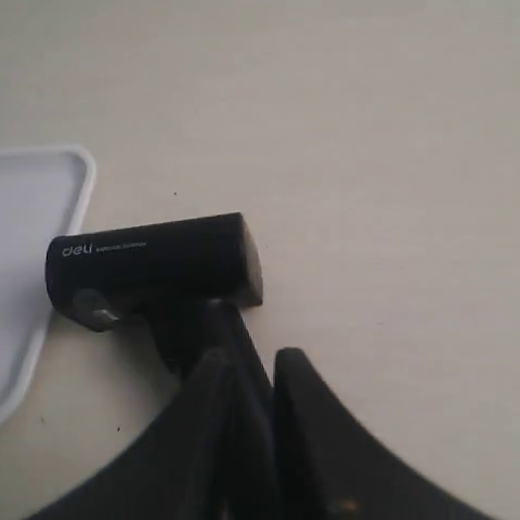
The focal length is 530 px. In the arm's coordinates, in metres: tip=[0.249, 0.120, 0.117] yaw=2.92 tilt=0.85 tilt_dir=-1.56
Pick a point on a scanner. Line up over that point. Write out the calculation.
Scanner: at (155, 265)
Spot straight below the gripper: (325, 450)
Offset right in the image ~ -0.067 m
Offset up in the image ~ 0.074 m
Image right, in the arm's axes = (cos(yaw), sin(yaw)) = (cos(2.92), sin(2.92)) = (-0.976, 0.220)
Image up, in the arm's axes = (-sin(yaw), cos(yaw)) = (-0.220, -0.976)
Move = offset right * image right + offset up * image up = -0.067 * (-0.976, 0.220) + 0.074 * (-0.220, -0.976) = (0.049, -0.087) m
Goal = tip + move = (0.249, 0.120) + (0.049, -0.087) = (0.298, 0.033) m
Distance to move = sqrt(0.049**2 + (-0.087)**2) = 0.100 m
Lined up already (within 0.02 m)? 0.100 >= 0.02, so no
